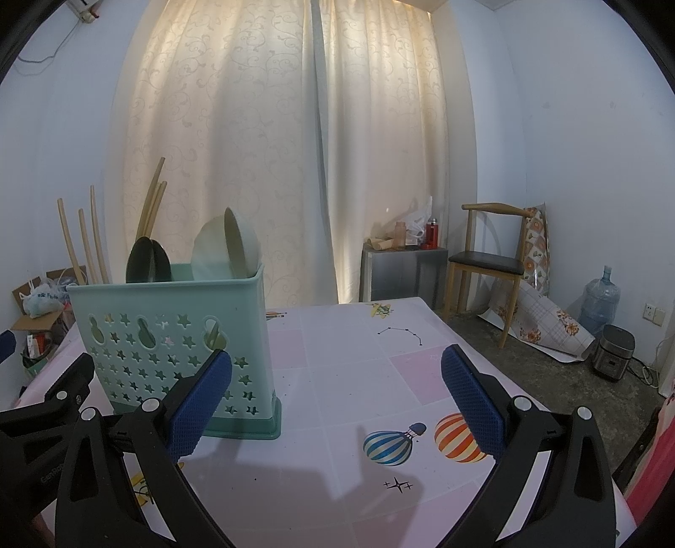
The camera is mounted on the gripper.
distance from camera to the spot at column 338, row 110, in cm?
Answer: 131.5 cm
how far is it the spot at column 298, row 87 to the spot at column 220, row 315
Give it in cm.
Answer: 155.5 cm
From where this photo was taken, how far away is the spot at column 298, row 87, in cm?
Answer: 119.2 cm
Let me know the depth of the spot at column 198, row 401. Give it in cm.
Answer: 6.8 cm
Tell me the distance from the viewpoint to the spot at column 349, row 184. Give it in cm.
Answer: 141.6 cm
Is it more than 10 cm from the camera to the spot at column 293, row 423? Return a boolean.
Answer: true
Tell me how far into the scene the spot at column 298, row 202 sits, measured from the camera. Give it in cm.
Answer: 135.2 cm
